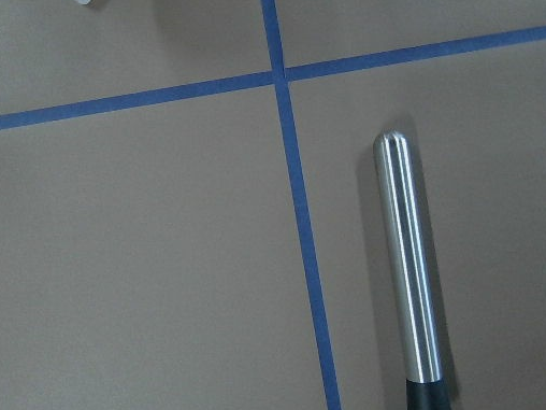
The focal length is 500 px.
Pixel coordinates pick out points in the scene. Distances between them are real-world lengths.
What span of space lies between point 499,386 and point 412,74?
0.770ft

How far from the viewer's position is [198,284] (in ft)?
1.177

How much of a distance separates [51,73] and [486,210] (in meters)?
0.325

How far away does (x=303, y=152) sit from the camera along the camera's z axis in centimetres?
35.8

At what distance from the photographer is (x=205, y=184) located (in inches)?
14.06

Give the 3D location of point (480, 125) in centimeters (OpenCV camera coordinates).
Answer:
(14.9, -5.7, 36.0)

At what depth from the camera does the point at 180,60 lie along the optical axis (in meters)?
0.354

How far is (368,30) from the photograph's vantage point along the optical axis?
356mm

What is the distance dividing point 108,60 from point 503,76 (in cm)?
28.2

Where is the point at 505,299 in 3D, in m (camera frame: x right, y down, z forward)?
(0.168, 0.069, 0.363)

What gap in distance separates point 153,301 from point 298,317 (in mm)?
105

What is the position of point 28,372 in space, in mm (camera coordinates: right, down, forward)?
(-177, 121, 358)

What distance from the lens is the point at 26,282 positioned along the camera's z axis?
1.169 feet

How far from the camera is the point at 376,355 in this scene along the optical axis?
1.189 ft

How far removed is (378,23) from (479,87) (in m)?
0.086

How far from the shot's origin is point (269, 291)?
1.181 feet

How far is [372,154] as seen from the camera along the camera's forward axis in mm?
358

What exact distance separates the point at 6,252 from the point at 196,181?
0.145 m
